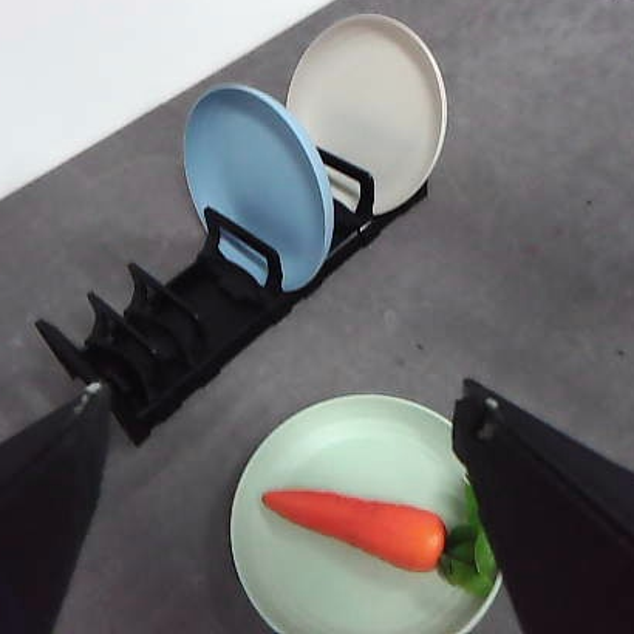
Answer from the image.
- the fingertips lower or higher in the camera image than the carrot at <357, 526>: Higher.
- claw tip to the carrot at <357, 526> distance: 16.0 inches.
